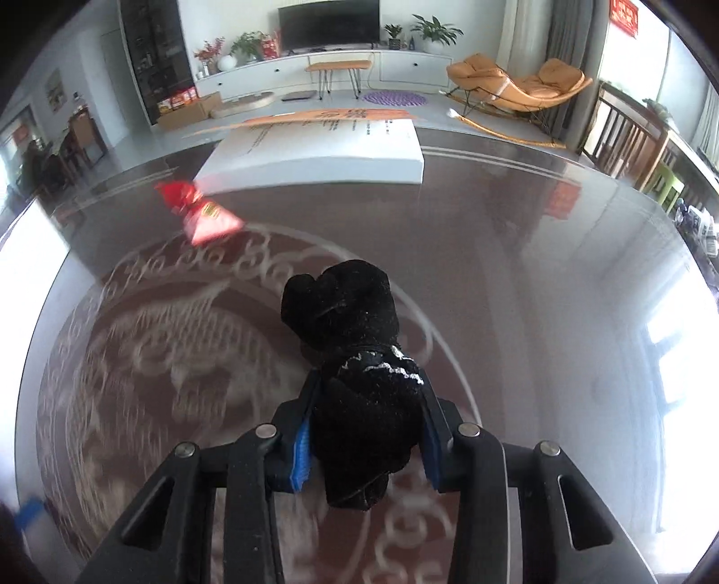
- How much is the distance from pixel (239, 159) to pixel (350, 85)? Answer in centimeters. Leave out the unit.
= 214.4
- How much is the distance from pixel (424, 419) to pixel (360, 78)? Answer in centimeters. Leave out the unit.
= 231.9
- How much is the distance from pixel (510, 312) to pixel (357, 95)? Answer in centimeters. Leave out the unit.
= 207.9
